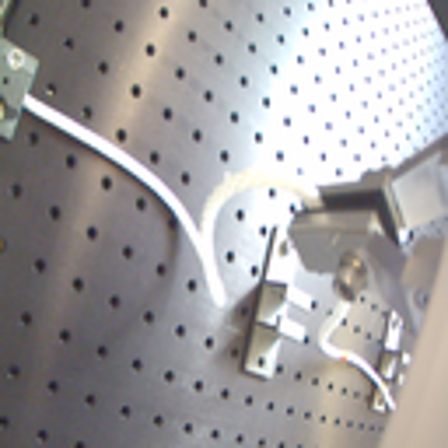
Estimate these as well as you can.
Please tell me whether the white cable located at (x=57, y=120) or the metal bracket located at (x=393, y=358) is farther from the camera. the metal bracket
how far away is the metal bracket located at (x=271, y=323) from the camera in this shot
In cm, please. about 28.2 cm
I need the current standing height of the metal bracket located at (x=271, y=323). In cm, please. about 2.9 cm
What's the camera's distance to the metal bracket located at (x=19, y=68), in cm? about 17.1 cm
